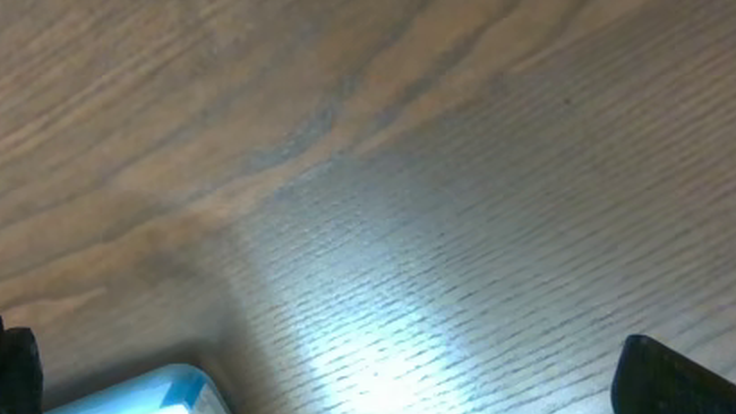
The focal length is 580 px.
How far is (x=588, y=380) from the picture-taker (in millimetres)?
281

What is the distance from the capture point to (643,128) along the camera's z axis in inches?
9.78

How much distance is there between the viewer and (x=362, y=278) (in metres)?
0.27

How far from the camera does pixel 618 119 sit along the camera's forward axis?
0.813 ft

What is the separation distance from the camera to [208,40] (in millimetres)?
248

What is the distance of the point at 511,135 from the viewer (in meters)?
0.25

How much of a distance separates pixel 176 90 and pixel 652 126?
0.676 feet

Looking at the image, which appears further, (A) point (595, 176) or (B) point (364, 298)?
(B) point (364, 298)

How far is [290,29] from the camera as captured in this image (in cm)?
24.5

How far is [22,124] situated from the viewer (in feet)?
0.86

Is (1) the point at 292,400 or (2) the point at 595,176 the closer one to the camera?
(2) the point at 595,176

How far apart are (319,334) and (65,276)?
0.429 ft

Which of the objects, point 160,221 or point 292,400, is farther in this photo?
point 292,400

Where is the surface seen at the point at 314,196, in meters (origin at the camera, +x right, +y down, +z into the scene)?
(-0.025, -0.005, 0.265)

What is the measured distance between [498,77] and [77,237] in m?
0.21

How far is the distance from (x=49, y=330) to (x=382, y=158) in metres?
0.19

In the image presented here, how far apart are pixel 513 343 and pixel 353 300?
0.08m

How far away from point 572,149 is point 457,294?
0.269 feet

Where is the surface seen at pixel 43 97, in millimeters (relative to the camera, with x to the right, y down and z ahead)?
(-153, -51, 260)

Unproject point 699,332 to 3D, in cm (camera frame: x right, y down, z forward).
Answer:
(14.6, 5.5, 27.1)

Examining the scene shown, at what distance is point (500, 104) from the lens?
0.25 metres
